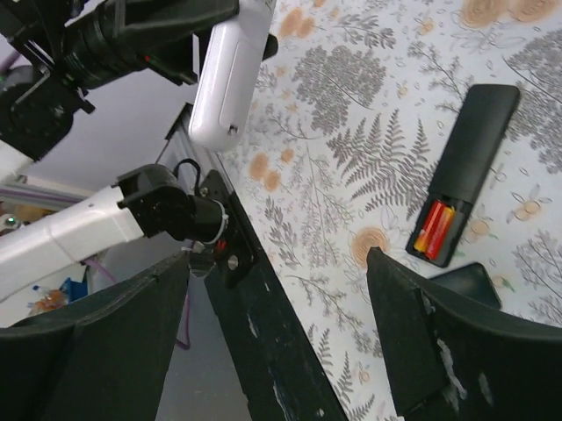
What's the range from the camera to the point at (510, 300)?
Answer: 9.5 inches
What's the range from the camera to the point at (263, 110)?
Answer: 19.9 inches
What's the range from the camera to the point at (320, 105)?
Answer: 16.5 inches
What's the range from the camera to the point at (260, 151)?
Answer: 19.3 inches
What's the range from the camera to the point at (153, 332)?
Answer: 4.2 inches
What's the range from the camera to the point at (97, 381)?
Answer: 2.9 inches
